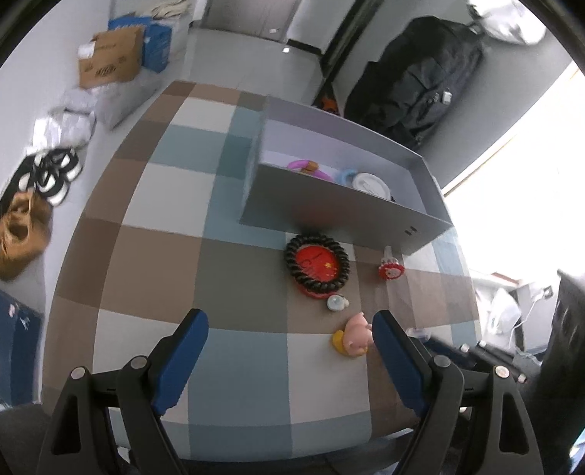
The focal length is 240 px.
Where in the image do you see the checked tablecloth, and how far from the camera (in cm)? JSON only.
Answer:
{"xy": [154, 259], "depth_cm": 13.9}

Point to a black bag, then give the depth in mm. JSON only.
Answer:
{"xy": [423, 90], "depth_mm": 377}

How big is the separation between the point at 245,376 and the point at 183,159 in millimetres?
180

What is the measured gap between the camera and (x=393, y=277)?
199 mm

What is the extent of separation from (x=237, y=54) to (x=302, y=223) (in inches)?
70.04

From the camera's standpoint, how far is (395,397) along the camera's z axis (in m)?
0.147

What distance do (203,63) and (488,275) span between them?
2004 mm

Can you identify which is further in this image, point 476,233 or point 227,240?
point 476,233

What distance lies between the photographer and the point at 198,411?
0.337 feet

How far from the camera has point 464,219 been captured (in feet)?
1.751

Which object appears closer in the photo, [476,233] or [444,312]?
[444,312]

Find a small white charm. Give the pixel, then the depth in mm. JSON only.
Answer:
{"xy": [336, 302], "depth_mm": 165}

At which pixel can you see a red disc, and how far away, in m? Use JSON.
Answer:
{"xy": [317, 264], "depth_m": 0.178}

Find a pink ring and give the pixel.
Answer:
[309, 168]

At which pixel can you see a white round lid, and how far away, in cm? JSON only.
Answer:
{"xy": [370, 184], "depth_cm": 22.8}

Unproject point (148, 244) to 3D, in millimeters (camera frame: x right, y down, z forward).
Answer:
(-98, 4, 142)

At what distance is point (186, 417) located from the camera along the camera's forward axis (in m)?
0.098

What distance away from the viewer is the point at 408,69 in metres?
0.365

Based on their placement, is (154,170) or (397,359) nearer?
(397,359)

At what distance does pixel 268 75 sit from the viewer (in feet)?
4.049

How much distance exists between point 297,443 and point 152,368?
11.3 cm

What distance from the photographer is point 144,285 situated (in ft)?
0.420

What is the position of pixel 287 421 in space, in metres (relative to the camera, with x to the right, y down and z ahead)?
(-0.003, 0.115, 0.117)
